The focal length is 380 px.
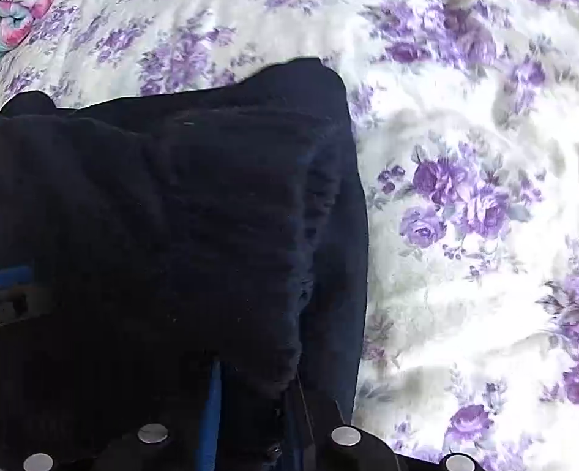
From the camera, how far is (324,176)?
0.12 metres

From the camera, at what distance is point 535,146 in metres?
0.13

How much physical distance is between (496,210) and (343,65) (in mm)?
97

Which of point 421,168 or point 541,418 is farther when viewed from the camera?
point 421,168

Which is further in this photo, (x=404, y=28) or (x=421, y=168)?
(x=404, y=28)

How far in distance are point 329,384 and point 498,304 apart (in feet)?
0.22

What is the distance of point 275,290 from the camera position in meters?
0.11

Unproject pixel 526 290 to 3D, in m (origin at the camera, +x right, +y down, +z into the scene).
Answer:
(0.088, 0.018, 0.119)

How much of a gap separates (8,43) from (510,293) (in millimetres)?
582

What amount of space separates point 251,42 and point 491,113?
0.13 meters

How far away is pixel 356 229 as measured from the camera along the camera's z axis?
130mm

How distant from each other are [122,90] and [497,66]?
0.768 ft

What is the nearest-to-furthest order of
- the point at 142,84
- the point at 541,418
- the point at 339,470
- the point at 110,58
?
the point at 339,470 < the point at 541,418 < the point at 142,84 < the point at 110,58

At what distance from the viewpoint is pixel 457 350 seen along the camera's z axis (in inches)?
4.79

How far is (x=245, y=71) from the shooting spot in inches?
7.55

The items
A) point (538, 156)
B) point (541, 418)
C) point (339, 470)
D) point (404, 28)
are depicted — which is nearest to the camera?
point (339, 470)

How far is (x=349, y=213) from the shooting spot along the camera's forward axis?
13.0cm

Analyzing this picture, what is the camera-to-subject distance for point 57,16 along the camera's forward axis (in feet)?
1.09

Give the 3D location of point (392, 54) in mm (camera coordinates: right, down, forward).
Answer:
(51, -88, 164)

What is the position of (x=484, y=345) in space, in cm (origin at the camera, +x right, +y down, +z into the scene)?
(7.1, 3.8, 11.9)

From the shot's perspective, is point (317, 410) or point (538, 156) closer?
point (317, 410)

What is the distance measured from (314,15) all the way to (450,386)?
0.19m

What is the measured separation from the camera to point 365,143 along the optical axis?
0.511 feet
